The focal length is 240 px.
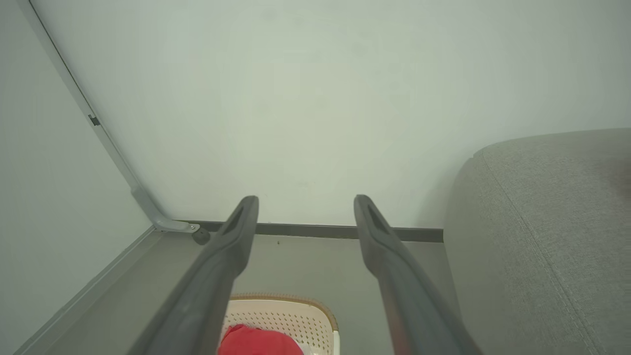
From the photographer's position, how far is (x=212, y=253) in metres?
0.081

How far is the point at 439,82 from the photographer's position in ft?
1.495

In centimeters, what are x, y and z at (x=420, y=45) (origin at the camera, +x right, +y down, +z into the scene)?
(18.7, -26.9, 43.0)

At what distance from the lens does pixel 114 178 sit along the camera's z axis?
79.6 cm

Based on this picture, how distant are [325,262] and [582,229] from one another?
1.800 feet

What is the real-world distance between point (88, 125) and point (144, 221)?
1.183 feet

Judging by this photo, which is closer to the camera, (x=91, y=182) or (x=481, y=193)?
(x=481, y=193)

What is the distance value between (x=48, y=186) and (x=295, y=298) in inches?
29.82

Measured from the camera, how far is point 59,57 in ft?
2.102

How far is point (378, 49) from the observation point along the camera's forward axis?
17.81 inches

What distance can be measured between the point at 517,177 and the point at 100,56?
97.0cm

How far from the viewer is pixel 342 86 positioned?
51.0cm

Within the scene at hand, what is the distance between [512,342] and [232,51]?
2.209 ft

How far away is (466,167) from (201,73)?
620 millimetres

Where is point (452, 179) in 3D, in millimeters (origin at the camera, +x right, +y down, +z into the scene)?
(317, -37, 562)

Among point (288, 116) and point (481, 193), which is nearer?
point (481, 193)

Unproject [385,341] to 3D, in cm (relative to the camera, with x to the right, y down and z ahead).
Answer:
(14.1, 30.1, 49.4)

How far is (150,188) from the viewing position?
2.906 ft

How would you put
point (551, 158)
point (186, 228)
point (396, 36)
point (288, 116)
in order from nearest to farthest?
point (551, 158)
point (396, 36)
point (288, 116)
point (186, 228)

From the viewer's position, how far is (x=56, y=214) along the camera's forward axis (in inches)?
25.70

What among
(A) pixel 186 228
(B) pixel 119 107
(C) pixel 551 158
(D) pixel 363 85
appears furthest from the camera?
(A) pixel 186 228

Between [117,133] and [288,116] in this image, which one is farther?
[117,133]

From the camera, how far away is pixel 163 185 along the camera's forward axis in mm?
855
